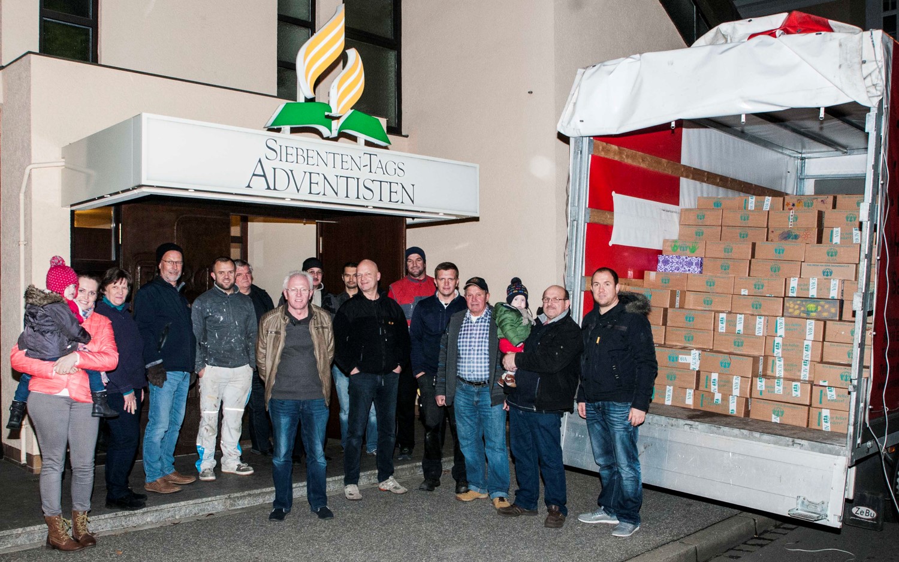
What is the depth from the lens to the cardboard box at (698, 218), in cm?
675.8
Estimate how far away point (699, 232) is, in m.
6.71
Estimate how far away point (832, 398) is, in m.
5.17
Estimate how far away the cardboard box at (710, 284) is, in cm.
616.8
